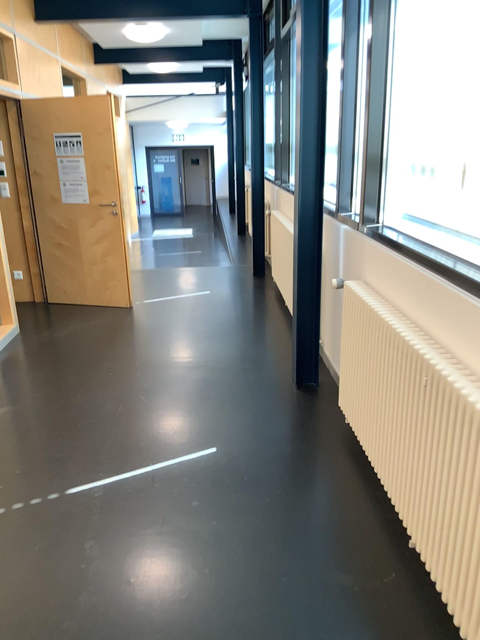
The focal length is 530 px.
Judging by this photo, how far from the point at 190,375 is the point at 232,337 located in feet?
2.60

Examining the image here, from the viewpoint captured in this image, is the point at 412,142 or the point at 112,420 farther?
the point at 112,420

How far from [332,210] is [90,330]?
258 centimetres

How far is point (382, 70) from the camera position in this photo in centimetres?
269

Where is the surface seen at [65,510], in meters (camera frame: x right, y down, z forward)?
(-0.78, 0.88, 2.38)

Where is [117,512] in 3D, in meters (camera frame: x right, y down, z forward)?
(-0.54, 0.89, 2.37)

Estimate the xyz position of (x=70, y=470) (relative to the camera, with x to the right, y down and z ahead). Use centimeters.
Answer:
(-85, 79, 268)

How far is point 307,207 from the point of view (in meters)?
3.92

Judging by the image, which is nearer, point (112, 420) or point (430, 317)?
point (430, 317)

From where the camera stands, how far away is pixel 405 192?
9.30ft

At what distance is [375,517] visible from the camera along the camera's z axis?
2.28m

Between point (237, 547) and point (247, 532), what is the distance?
10cm

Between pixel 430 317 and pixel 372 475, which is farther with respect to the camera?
pixel 372 475

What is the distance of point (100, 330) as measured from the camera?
474cm

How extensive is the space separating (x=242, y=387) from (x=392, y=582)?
1767 mm

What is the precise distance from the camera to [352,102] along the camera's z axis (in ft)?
9.32

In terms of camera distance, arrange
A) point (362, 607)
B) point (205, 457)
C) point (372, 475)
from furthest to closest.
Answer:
point (205, 457) > point (372, 475) > point (362, 607)

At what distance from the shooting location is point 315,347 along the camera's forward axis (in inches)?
151

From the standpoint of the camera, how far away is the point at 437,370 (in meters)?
1.72

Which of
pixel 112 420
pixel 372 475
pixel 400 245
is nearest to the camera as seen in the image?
pixel 400 245

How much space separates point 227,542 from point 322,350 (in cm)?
205

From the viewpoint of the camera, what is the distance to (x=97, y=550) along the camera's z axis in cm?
214

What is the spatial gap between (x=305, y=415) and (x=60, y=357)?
2.04m
